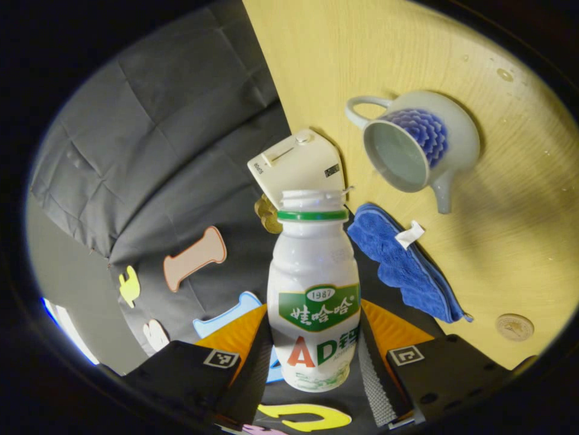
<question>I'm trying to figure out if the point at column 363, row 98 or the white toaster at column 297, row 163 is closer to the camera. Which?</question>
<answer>the point at column 363, row 98</answer>
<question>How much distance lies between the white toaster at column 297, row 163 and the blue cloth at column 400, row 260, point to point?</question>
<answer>about 27.5 centimeters</answer>
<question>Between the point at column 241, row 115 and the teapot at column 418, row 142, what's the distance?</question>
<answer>about 62.2 centimeters</answer>
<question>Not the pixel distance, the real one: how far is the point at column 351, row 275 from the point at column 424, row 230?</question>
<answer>about 22.4 centimeters</answer>
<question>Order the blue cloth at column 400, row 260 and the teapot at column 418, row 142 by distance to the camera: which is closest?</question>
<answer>the teapot</answer>
